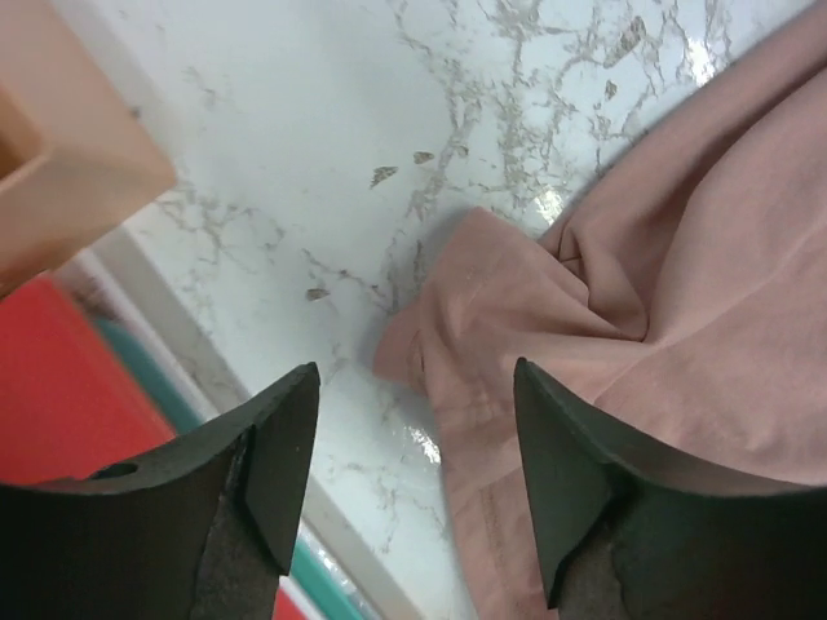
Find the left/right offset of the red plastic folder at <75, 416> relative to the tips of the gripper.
left: 13.2 cm
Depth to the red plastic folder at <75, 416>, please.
~19.4 cm
